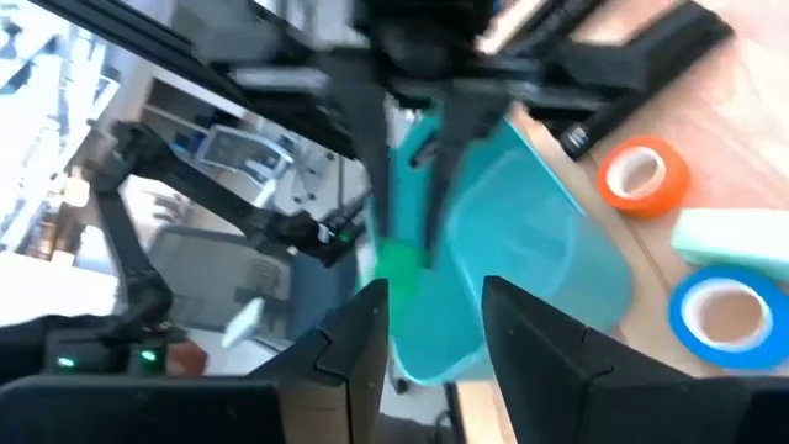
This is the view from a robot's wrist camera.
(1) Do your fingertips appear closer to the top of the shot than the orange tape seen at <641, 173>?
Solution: No.
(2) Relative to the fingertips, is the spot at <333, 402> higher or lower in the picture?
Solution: Lower.
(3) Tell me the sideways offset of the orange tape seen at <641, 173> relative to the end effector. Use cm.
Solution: Right: 20 cm.
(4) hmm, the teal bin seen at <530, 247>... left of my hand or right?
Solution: Right.
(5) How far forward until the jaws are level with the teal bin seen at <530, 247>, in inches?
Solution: About 11 in.
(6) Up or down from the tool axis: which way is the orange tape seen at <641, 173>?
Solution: Down.
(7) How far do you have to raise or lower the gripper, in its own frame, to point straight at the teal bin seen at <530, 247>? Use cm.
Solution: Down: 11 cm.
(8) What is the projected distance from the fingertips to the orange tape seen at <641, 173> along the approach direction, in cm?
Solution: About 24 cm.
